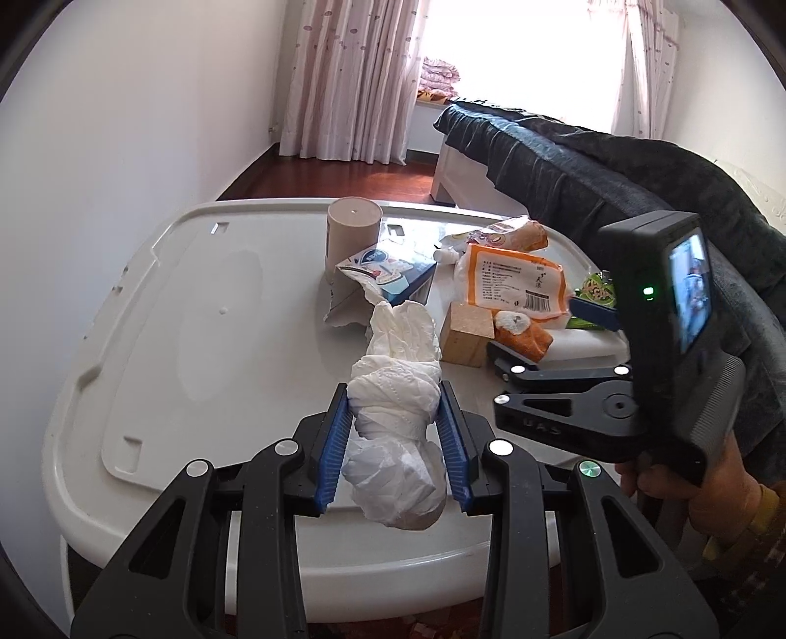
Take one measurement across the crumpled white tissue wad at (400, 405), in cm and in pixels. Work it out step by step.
Real size ~ 3.2 cm
Edges: (349, 405), (438, 405)
Size in pixels = 438 - 349 = 89 px
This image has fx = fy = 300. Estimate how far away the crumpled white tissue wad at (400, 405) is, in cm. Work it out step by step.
Depth = focal length * real size / size in pixels = 300 * 3.2 / 89 = 10.8 cm
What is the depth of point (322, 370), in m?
0.209
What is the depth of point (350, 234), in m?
0.231
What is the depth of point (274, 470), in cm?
6.5
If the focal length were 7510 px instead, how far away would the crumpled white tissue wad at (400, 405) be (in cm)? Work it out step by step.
Depth = focal length * real size / size in pixels = 7510 * 3.2 / 89 = 270.0 cm
